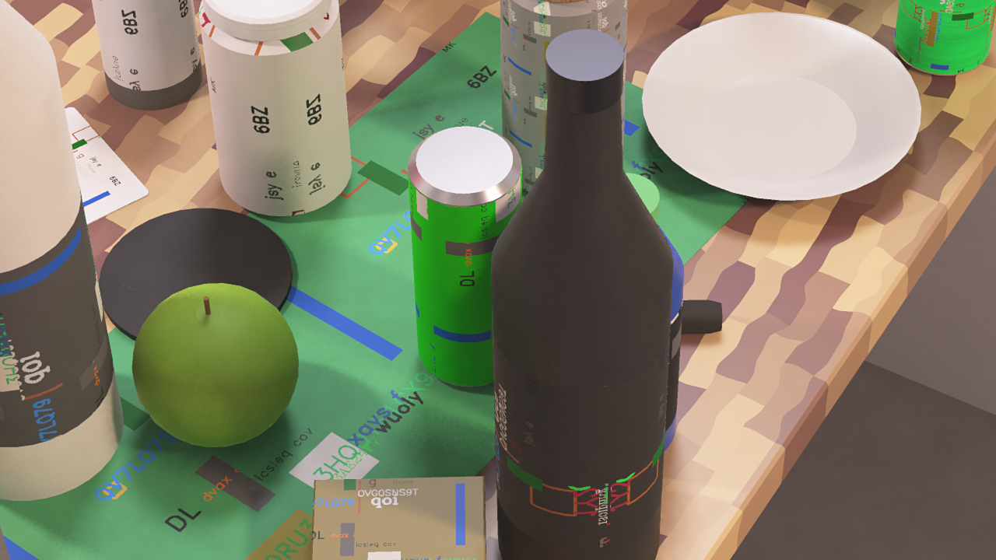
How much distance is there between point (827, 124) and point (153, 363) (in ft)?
1.339

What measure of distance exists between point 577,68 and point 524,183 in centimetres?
37.3

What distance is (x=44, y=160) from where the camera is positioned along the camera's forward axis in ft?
3.508

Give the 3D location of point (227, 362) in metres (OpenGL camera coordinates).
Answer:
(-0.126, -0.039, -1.173)

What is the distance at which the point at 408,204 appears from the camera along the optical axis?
52.61 inches

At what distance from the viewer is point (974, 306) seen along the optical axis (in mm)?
2146

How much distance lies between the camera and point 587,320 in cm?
102.0

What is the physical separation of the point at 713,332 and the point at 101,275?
1.036 feet

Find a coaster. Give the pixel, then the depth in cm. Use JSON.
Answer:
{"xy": [191, 261], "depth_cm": 130.4}

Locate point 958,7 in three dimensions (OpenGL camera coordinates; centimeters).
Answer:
(24.9, 14.7, -135.9)

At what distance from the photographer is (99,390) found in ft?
3.889

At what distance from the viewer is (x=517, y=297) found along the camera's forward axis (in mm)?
1028

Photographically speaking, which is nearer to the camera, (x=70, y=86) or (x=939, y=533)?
(x=70, y=86)

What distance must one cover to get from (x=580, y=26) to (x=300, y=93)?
0.477 feet

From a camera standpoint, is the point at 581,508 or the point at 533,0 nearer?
the point at 581,508

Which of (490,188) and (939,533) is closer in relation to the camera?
(490,188)

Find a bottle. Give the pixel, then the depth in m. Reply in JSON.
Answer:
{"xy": [580, 333], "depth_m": 1.023}

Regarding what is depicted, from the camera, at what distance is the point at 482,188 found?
45.37 inches

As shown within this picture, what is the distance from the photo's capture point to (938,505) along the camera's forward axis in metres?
2.152
